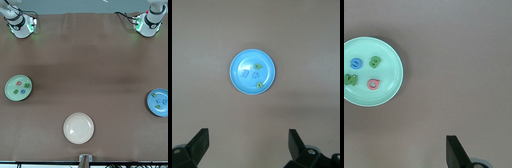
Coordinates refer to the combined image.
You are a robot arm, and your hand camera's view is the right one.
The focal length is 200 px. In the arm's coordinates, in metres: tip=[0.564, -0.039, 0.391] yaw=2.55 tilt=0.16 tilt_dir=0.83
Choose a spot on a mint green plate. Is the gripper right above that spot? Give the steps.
Mint green plate: at (390, 67)
Going straight down, the gripper lands at: (398, 51)
Gap right in the image ≈ -0.026 m
Gap up in the image ≈ -0.044 m
Image right, in the arm's axes = (cos(yaw), sin(yaw)) = (cos(2.55), sin(2.55)) = (-0.830, 0.558)
Image up, in the arm's axes = (-sin(yaw), cos(yaw)) = (-0.558, -0.830)
Move = gap right · image right + gap up · image up = -0.026 · (-0.830, 0.558) + (-0.044) · (-0.558, -0.830) = (0.046, 0.022) m
New position = tip + move = (0.564, -0.039) + (0.046, 0.022) = (0.610, -0.017) m
Length of the move = √(0.046² + 0.022²) = 0.051 m
Lined up (within 0.02 m)? 0.051 ≥ 0.02, so no
